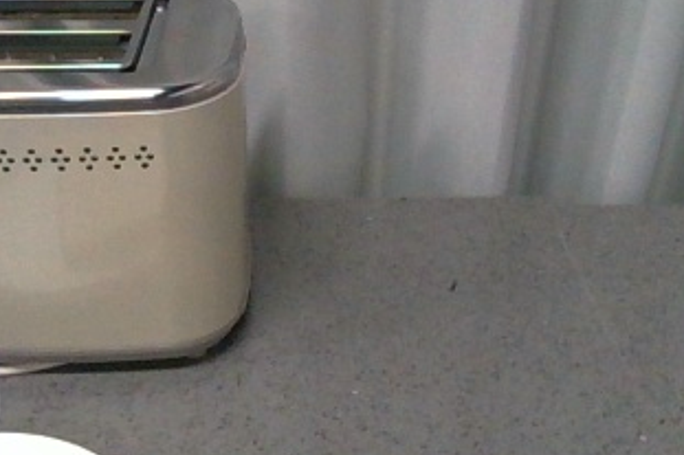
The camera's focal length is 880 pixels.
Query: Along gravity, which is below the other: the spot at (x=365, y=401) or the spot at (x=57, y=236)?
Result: spot at (x=365, y=401)
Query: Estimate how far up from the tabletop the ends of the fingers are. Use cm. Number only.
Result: 28.4
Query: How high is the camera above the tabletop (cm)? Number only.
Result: 35.3
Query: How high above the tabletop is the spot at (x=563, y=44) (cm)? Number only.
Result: 11.2
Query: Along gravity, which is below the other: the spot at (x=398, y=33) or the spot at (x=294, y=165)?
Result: spot at (x=294, y=165)
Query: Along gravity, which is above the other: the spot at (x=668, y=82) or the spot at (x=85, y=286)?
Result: spot at (x=668, y=82)
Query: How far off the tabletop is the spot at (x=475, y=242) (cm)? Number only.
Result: 0.0
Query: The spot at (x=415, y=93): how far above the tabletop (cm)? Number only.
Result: 7.4
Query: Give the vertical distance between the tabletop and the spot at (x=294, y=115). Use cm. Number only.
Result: 6.7
